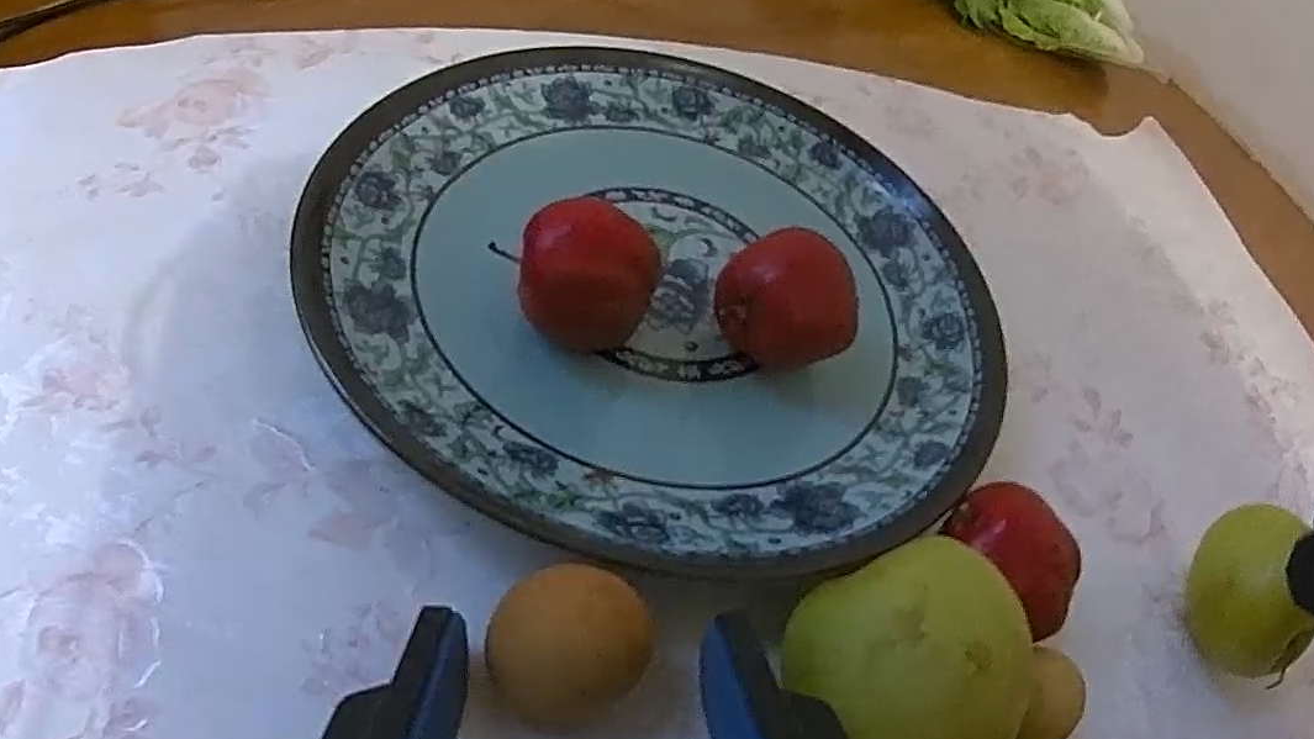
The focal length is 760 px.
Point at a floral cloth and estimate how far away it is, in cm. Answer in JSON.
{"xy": [30, 458], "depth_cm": 13.3}
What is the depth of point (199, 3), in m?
0.274
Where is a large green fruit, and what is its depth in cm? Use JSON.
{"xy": [912, 661], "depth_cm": 10.0}
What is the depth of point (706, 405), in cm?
16.4
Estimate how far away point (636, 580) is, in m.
0.142
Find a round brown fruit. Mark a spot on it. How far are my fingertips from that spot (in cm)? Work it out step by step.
Where the fingertips would meet: at (580, 634), depth: about 13.1 cm
Round brown fruit: at (569, 643), depth: about 11.2 cm
Forward = object depth - fingertip depth = 11.2 - 13.1 = -1.9 cm
Right of the fingertips: about -0.2 cm
Down from the fingertips: about -0.3 cm
Straight-line distance = sqrt(forward^2 + right^2 + down^2) = sqrt((-1.9)^2 + (-0.2)^2 + (-0.3)^2) = 1.9 cm
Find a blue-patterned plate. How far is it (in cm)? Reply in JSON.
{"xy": [363, 186], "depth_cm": 17.5}
